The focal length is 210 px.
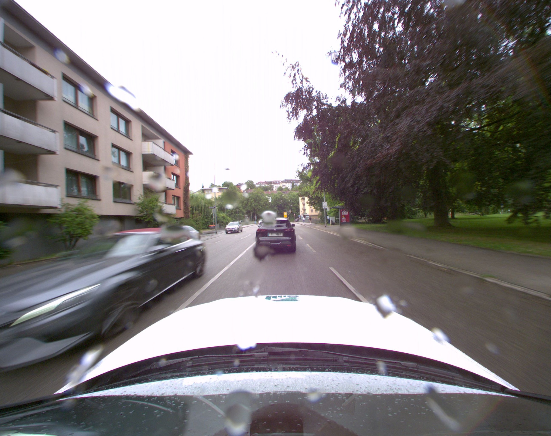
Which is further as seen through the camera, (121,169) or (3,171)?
(121,169)

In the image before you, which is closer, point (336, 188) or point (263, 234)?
point (263, 234)

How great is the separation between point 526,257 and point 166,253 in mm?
9991

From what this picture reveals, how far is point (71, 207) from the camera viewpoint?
11.6 meters

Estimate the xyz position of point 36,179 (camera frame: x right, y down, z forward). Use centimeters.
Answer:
(-1248, -190, 1061)

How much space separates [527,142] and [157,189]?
27191 millimetres

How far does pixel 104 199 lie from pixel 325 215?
1373 inches

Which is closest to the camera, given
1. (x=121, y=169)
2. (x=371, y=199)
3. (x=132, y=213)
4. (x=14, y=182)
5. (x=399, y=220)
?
(x=14, y=182)

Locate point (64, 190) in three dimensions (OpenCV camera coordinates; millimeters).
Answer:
(-12327, -1487, 11847)

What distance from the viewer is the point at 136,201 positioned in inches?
716

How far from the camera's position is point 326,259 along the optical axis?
7532 mm

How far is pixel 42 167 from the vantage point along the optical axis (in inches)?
424

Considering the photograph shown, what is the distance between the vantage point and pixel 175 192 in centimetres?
2575

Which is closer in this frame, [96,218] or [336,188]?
[96,218]

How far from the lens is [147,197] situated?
21.2 metres

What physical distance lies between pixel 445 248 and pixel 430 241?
1.66 metres

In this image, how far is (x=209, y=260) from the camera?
650 cm

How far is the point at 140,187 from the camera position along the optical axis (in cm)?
1890

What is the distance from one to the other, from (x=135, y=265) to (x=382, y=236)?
13071 millimetres

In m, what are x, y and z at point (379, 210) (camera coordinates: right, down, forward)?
(9.92, -0.65, 20.34)

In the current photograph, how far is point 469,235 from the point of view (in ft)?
34.2

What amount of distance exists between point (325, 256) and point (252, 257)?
2924 millimetres

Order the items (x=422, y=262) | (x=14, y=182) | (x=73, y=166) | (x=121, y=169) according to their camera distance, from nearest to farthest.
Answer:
(x=422, y=262)
(x=14, y=182)
(x=73, y=166)
(x=121, y=169)
